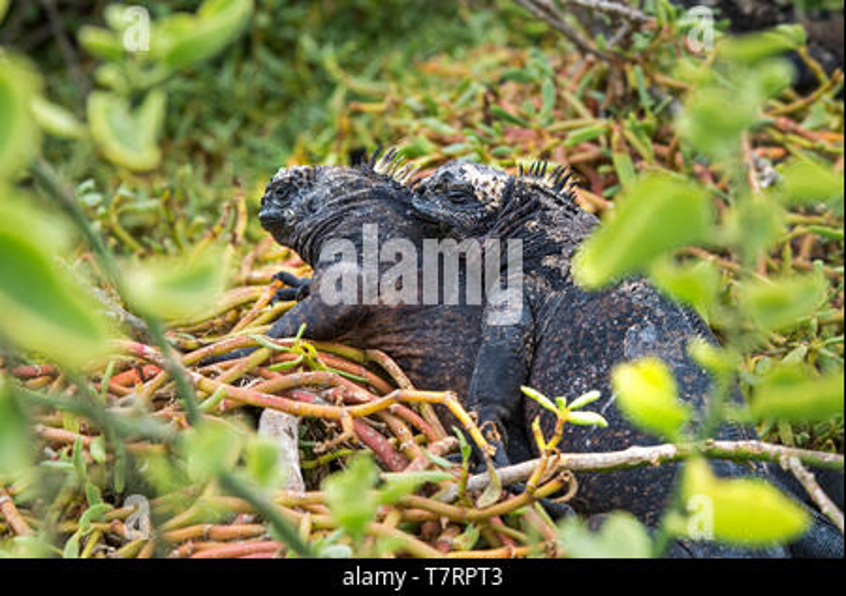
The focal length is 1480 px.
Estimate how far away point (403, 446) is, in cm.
57.1
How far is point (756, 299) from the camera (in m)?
0.42
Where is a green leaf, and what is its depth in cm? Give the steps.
Location: (643, 228)
Opposite edges: (576, 277), (702, 188)
Span in the image = sqrt((702 - 576)**2 + (277 - 188)**2) = 154 px
Actual span ~ 4.2 cm
Depth = focal length * actual span / span in the image = 1480 * 4.2 / 154 = 40.4 cm
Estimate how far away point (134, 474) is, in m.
0.57
